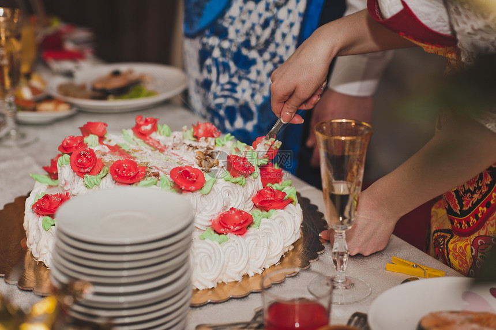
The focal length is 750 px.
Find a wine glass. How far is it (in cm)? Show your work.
Location: (344, 194)
Edges: (342, 119), (345, 303)
Span in pixels = √((345 - 342)² + (303 - 119)²) = 184 px
Actual span ≈ 19.4 cm
Depth = focal length · actual span / span in pixels = 750 · 19.4 / 184 = 79.1 cm
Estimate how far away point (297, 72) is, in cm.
95.5
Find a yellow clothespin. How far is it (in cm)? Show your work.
Location: (412, 269)
Edges: (386, 263), (443, 275)
Span in pixels = √((443 - 386)² + (275 - 263)²) = 58 px
Actual span ≈ 6.8 cm
Depth = focal length · actual span / span in pixels = 750 · 6.8 / 58 = 87.9 cm
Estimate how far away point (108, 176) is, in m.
0.900
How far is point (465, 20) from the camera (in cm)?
75.7
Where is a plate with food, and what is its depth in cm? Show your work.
Location: (118, 87)
Edges: (47, 92), (186, 81)
Span in pixels = √((186 - 47)² + (92 - 81)²) = 139 px
Actual span ≈ 27.8 cm
Depth = focal length · actual span / span in pixels = 750 · 27.8 / 139 = 150.0 cm
